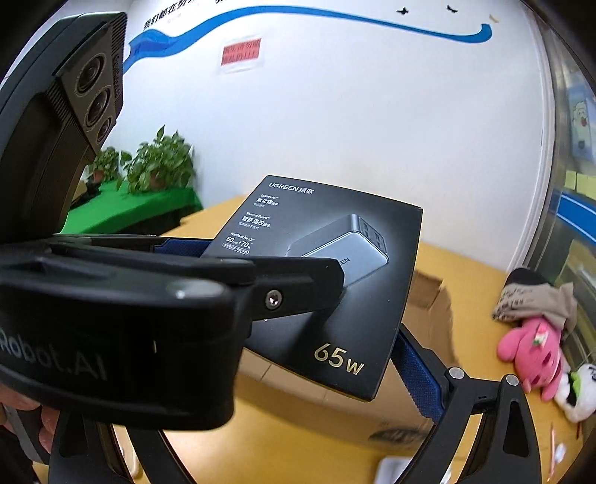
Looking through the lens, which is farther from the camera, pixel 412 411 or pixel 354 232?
pixel 412 411

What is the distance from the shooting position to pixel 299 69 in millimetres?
721

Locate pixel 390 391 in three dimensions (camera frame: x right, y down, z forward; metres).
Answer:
(0.147, 0.206, 0.285)

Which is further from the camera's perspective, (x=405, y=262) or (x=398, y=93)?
(x=398, y=93)

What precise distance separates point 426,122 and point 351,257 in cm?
86.7

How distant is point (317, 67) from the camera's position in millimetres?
691

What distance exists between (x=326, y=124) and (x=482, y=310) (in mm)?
856

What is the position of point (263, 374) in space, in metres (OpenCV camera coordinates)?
(-0.045, 0.171, 0.302)

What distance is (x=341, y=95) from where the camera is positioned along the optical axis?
71.9 centimetres

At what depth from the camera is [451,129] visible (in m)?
0.601

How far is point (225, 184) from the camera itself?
44.35 inches

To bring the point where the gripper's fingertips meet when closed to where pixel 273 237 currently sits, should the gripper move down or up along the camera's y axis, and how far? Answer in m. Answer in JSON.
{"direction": "up", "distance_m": 0.047}

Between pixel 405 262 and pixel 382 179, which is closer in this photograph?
pixel 405 262

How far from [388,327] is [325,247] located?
0.150 feet

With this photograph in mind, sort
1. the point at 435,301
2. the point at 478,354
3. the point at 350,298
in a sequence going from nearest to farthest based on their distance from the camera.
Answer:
the point at 350,298 → the point at 478,354 → the point at 435,301

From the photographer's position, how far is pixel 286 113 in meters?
0.839

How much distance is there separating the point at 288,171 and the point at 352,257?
94.0 cm

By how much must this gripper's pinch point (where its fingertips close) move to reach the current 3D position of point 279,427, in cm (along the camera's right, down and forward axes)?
(-2.1, 18.5, 10.9)

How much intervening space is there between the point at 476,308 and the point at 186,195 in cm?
140.0

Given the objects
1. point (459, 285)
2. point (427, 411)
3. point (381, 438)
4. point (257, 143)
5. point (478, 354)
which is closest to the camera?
point (427, 411)

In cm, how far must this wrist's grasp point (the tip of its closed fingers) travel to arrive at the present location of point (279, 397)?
18.5

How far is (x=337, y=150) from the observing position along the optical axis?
2.733 ft

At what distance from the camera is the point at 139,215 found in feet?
3.010

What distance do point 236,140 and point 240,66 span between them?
1.321 ft

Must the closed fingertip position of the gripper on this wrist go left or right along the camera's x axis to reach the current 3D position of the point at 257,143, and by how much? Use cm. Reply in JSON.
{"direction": "left", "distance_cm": 17.1}

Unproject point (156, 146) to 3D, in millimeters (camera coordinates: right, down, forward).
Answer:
(-786, -634, 1016)

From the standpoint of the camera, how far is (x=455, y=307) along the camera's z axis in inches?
18.98
